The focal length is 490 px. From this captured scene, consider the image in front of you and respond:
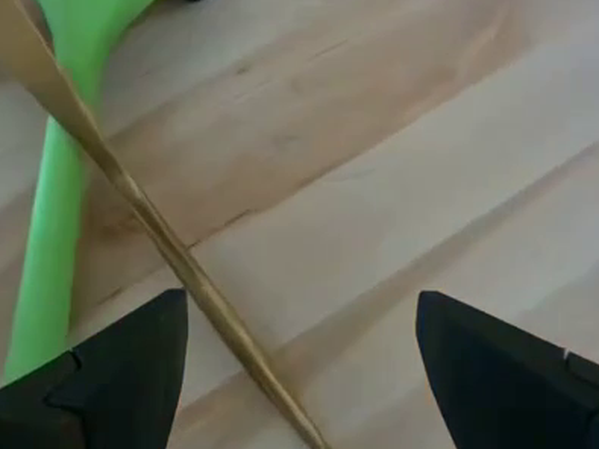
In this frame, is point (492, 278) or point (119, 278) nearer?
point (119, 278)

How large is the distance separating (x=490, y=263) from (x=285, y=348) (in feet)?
0.264

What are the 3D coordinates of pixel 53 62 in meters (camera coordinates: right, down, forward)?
(-0.059, -0.039, 0.112)

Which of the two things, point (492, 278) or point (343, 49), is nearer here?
point (343, 49)

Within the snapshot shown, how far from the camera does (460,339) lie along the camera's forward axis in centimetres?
9.0

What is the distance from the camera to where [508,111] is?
171mm

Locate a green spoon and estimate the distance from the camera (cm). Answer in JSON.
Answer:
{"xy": [65, 175], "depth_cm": 12.1}

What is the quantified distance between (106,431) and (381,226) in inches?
4.65

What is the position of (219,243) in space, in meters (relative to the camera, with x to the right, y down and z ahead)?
(-0.025, 0.006, 0.149)

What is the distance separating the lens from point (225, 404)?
16.3cm

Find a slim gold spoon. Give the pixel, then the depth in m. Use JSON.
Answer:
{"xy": [150, 220], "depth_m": 0.140}

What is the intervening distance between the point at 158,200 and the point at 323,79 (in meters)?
0.061

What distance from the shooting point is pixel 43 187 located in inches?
4.72

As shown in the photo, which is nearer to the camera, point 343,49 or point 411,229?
point 343,49

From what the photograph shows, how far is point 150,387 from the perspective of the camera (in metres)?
0.080

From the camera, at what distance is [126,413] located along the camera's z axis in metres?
0.070

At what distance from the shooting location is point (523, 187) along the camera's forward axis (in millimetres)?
180

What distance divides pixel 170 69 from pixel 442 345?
98 mm

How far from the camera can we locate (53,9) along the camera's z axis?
0.362 ft
